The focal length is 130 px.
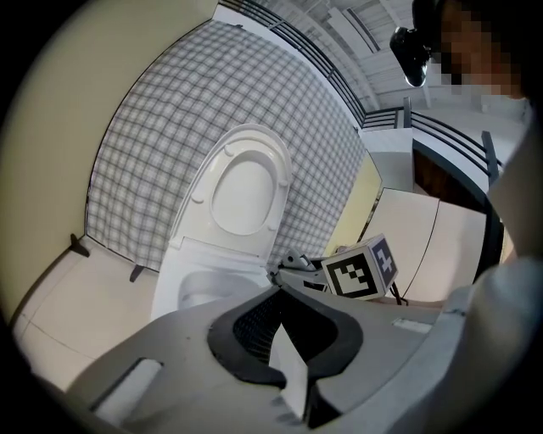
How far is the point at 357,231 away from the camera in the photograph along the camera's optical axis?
1510 mm

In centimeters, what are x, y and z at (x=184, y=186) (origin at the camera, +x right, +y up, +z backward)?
(-45.2, 15.8, -56.1)

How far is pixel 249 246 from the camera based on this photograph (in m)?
0.490

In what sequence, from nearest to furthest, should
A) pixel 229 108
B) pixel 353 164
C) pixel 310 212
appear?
pixel 229 108, pixel 310 212, pixel 353 164

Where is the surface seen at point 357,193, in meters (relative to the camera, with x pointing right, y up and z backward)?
(0.934, 0.266, -1.278)

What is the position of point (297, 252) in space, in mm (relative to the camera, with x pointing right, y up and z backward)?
(47, -71, -252)

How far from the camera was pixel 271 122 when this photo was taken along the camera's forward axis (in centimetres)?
65.3

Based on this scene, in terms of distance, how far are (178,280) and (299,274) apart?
0.288 metres

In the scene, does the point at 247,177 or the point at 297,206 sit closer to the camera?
the point at 247,177

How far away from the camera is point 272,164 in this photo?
491 millimetres

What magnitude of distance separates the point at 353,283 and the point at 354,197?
4.621 ft

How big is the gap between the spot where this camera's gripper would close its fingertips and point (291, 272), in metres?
0.133

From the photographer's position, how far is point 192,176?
0.564 metres

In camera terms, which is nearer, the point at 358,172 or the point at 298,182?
the point at 298,182

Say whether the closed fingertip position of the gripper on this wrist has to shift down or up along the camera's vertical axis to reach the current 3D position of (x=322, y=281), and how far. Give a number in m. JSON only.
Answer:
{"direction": "down", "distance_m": 0.042}

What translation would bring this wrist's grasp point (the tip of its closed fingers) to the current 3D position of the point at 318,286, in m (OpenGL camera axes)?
(0.059, -0.053, -0.065)

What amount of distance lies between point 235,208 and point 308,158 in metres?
0.658

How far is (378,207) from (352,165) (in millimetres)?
945

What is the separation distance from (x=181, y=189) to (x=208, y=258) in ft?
1.363

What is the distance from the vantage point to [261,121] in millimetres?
629

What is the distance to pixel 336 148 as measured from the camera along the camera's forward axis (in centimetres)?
95.1

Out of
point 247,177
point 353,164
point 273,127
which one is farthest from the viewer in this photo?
point 353,164

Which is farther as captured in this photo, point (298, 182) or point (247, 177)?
point (298, 182)

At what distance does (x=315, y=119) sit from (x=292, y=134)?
26.2cm

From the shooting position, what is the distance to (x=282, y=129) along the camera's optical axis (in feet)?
2.276

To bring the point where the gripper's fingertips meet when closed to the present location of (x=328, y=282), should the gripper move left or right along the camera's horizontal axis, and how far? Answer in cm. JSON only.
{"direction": "right", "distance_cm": 6.4}

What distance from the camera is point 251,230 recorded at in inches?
19.38
